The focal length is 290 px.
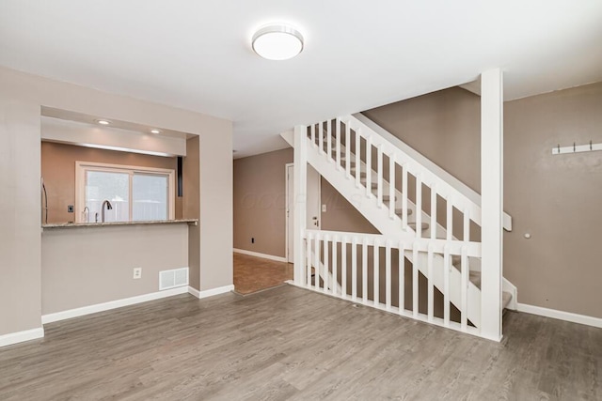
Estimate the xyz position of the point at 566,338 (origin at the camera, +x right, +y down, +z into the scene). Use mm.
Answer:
(2305, 1199, 2547)

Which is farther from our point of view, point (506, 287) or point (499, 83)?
point (506, 287)

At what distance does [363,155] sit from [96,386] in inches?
155

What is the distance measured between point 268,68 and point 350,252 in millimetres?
3186

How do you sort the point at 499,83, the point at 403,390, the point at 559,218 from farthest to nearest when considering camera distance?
1. the point at 559,218
2. the point at 499,83
3. the point at 403,390

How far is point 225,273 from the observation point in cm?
393

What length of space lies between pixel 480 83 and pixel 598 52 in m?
0.81

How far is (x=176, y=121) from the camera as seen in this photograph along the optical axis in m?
3.50

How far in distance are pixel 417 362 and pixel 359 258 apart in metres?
2.53

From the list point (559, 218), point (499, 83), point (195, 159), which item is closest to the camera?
point (499, 83)

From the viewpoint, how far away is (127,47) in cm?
216

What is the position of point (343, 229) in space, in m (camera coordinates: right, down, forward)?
(0.72, 0.49, 4.95)

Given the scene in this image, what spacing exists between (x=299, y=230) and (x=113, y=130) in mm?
2990

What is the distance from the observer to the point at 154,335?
2.63 meters

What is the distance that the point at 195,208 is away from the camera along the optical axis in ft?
12.4

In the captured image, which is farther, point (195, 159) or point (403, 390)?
point (195, 159)

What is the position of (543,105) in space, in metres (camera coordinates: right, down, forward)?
(2.53, -0.99, 3.07)

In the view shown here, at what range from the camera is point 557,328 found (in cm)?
276

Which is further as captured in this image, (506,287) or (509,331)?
(506,287)

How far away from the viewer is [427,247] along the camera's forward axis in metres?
2.98

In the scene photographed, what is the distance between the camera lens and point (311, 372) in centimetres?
205

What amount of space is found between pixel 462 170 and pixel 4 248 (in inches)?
181

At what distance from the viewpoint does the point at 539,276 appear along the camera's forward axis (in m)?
3.10
